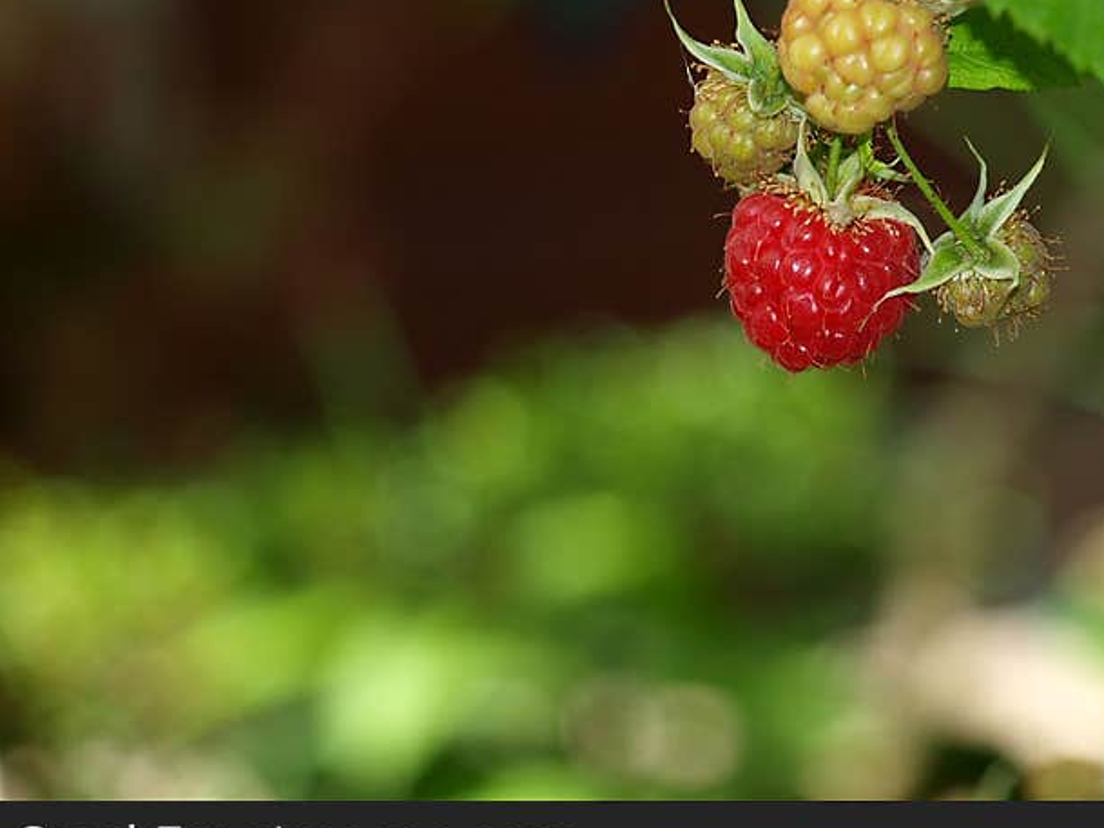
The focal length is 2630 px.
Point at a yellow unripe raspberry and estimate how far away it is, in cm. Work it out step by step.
Location: (858, 51)
Opposite edges: (785, 11), (938, 91)
Span in the image = √((938 - 785)² + (91 - 11)²) = 173 px
Physical span ≈ 1.5 cm
Depth = focal length × physical span / span in the image = 2630 × 1.5 / 173 = 22.8 cm
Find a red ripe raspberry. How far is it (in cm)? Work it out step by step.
Location: (814, 279)
Opposite edges: (724, 250), (907, 310)
Span in the image = √((907 - 724)² + (310 - 250)²) = 193 px
Physical span ≈ 1.8 cm
Depth = focal length × physical span / span in the image = 2630 × 1.8 / 193 = 24.5 cm
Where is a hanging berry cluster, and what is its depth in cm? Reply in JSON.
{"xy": [838, 174], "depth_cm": 25.1}
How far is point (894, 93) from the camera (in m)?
0.230
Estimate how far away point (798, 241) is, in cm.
24.9
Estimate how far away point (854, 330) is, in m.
0.250
